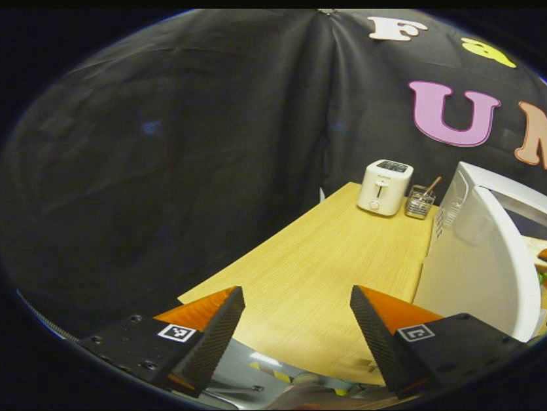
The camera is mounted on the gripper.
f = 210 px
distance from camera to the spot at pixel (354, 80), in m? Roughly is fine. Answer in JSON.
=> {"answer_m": 0.59}
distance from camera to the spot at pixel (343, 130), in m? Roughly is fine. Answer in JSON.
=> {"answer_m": 0.69}
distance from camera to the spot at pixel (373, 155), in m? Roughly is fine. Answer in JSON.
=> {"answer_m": 0.67}
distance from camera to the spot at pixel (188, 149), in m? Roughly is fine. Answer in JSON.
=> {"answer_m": 0.39}
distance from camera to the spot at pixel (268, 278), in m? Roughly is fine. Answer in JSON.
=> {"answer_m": 0.35}
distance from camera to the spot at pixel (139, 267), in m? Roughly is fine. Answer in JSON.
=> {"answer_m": 0.38}
